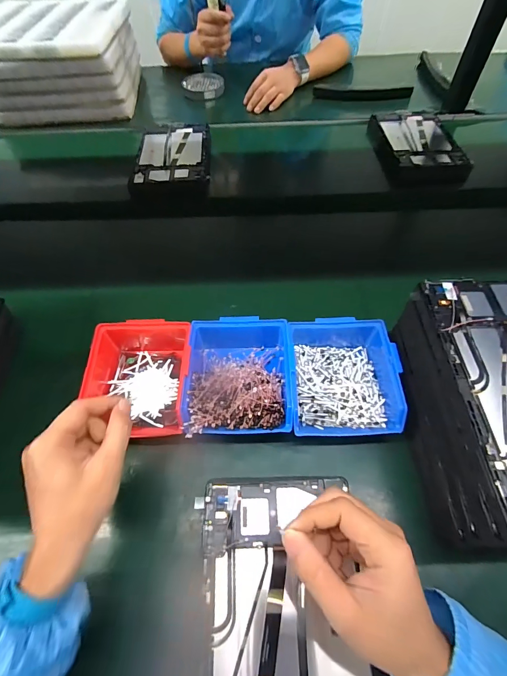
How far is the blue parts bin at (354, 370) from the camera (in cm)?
41.6
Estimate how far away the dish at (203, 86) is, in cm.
94.8
